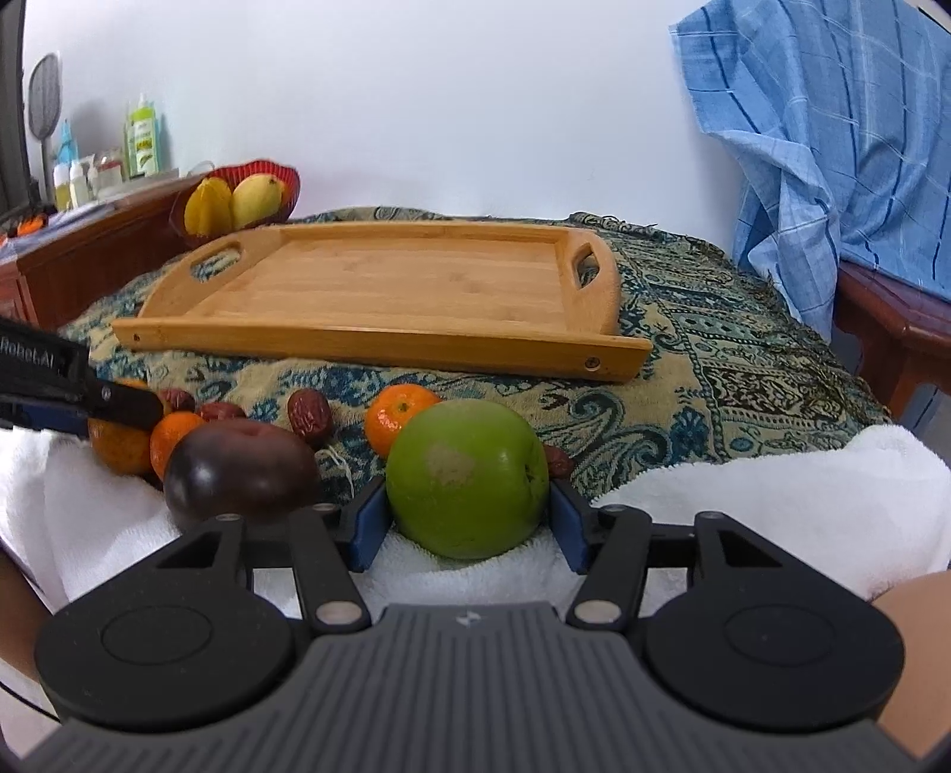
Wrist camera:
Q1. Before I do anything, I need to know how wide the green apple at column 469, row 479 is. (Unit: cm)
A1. 5.0 centimeters

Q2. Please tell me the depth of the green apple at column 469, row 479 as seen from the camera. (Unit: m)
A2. 0.120 meters

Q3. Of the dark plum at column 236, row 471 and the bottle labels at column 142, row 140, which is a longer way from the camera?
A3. The bottle labels

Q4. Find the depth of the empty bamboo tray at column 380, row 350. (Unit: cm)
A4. 24.4 centimeters

